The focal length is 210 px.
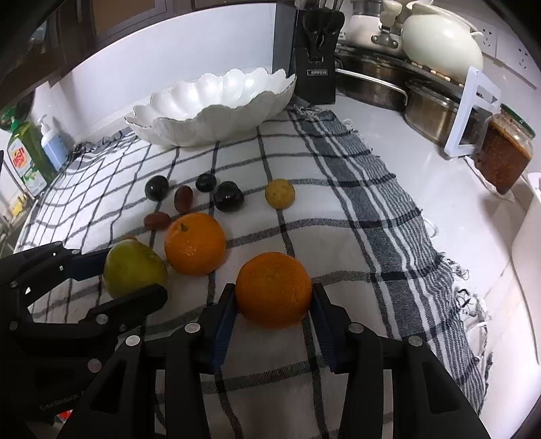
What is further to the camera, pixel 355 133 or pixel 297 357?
pixel 355 133

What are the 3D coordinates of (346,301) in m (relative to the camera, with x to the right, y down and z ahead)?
(0.050, 0.047, 0.131)

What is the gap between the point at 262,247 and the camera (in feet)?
0.527

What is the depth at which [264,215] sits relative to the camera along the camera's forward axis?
18.0 centimetres

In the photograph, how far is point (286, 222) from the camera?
0.572 ft

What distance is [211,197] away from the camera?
7.84 inches

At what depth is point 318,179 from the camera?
20.4 centimetres

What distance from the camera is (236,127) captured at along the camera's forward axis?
0.754ft

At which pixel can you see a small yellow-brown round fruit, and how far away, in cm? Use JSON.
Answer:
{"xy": [280, 193], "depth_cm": 17.2}

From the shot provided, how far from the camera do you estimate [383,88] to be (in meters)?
0.309

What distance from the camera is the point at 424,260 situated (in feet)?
0.459

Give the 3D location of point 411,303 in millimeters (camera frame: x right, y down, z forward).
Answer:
(101, 52, 123)

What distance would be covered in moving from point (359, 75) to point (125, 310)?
1.567 feet

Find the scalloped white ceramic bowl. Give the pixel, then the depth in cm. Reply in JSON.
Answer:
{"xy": [210, 132], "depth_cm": 22.1}

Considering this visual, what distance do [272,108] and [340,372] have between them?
0.888 feet

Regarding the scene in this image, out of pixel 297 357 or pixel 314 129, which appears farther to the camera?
pixel 314 129

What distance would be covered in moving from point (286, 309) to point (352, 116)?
351 mm

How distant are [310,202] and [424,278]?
121 millimetres

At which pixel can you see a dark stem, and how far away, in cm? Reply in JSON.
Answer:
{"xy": [184, 227], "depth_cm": 12.9}

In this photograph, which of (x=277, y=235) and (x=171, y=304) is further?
(x=277, y=235)
